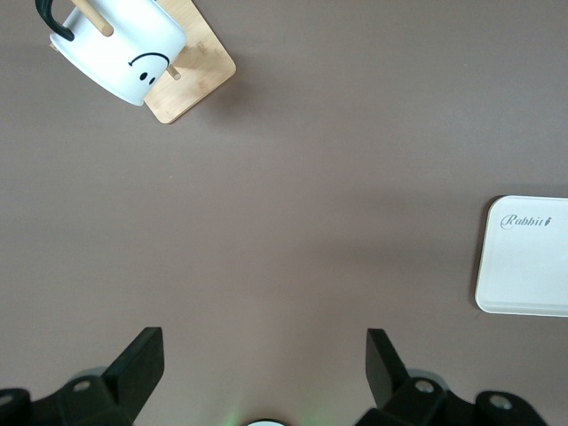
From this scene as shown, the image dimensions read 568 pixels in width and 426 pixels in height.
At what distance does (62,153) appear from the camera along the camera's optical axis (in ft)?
2.004

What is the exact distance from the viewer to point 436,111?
1.901ft

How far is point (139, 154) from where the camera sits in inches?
23.93

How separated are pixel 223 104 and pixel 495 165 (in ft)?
1.585

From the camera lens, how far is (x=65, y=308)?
66.7 cm

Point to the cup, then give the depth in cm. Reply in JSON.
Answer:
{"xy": [121, 49], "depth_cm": 30.4}

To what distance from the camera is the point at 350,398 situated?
2.253 ft

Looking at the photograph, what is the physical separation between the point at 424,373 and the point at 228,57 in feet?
2.252

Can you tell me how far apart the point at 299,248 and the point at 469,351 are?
0.387 metres

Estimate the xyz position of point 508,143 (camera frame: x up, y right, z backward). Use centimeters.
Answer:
(12.6, 38.2, -58.6)

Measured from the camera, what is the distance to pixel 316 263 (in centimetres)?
63.6

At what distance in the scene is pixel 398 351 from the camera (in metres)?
0.664

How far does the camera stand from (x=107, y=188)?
0.621 m

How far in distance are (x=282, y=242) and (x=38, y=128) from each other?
0.479 meters

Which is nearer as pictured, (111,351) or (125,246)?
(125,246)

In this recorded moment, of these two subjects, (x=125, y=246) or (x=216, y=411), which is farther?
(x=216, y=411)

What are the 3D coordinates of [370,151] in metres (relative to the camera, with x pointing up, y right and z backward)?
(0.113, 0.145, -0.595)

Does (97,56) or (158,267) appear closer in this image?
(97,56)
